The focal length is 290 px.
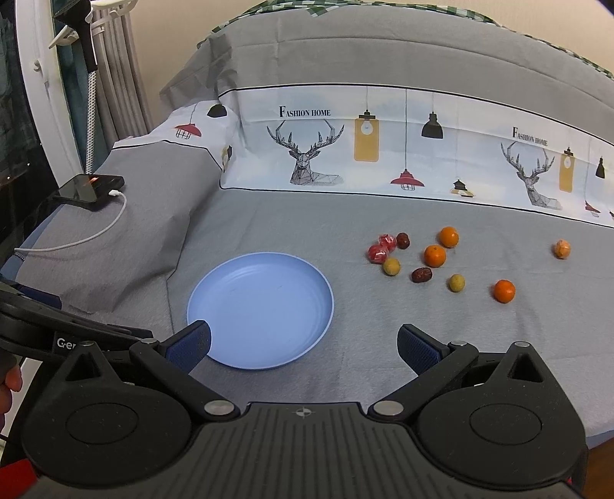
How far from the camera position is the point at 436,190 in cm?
60.5

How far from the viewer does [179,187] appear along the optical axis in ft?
1.52

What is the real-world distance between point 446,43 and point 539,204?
0.47 metres

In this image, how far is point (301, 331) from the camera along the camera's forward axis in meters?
0.36

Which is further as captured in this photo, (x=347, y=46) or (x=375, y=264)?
(x=347, y=46)

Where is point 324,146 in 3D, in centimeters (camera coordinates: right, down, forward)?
(4.6, -27.6, 68.0)

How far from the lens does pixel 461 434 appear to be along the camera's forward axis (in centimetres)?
4.4

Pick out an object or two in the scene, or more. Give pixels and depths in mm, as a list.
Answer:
- dark red date (403, 241): 470 mm
- yellowish round fruit (392, 266): 426 mm

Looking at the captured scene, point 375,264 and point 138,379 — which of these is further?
point 375,264

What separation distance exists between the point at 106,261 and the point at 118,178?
151 millimetres

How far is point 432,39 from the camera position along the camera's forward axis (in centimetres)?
49.4

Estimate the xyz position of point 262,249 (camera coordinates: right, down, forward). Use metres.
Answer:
(-0.075, -0.014, 0.493)

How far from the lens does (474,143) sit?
0.59 metres

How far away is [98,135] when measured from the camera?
68.2 centimetres

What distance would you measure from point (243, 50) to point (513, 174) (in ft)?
2.55

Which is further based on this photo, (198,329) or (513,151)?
(513,151)

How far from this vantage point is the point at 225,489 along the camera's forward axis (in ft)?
0.11

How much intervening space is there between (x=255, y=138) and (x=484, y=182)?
1.981ft
